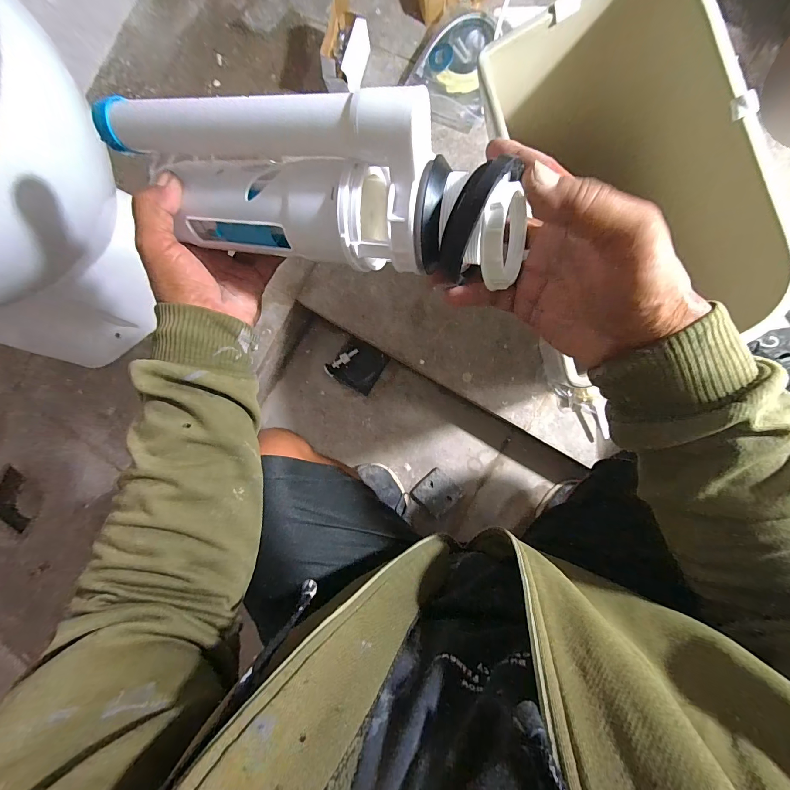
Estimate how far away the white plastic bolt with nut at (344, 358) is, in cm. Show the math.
Endpoints: (355, 348), (335, 368)
Physical size: about 6.1 cm
Apparent size = sqrt((355 - 335)^2 + (368 - 348)^2) = 28 px
Focal length: about 340 px
Distance = focal length * physical size / apparent size = 340 * 6.1 / 28 = 74.1 cm
